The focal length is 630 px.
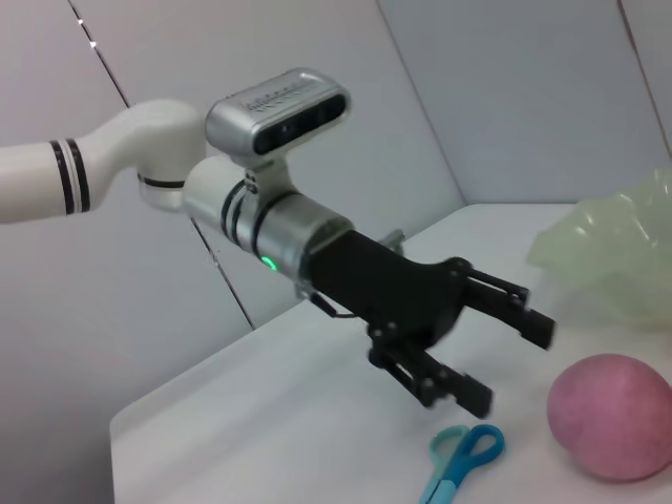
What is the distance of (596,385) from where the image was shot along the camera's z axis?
1.079ft

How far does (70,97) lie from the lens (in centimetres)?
79.2

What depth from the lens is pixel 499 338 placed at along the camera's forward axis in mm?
542

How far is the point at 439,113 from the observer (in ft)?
3.04

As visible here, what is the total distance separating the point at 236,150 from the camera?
1.301ft

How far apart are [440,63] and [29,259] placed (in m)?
0.58

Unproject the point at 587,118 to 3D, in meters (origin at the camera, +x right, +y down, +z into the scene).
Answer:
(0.259, -0.144, 0.680)

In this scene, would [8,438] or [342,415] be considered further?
[8,438]

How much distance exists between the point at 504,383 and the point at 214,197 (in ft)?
0.83

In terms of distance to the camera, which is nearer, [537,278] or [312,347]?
[537,278]

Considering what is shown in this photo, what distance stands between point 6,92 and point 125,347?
343mm

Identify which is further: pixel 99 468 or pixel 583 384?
pixel 99 468

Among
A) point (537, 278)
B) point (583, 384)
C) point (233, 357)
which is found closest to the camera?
point (583, 384)

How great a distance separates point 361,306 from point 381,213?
0.57 meters

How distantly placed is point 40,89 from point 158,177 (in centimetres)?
36.9

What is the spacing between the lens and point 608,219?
576mm

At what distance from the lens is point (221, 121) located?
39.7 cm

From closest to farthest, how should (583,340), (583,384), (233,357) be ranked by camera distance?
(583,384), (583,340), (233,357)

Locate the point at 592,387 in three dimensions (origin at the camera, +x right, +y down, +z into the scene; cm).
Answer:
(12.8, 6.9, 33.0)

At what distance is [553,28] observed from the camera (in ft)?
2.15

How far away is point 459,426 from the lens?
0.45m

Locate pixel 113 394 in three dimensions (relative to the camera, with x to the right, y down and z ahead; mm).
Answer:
(-300, 184, 838)

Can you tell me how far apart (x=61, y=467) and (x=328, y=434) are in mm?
474
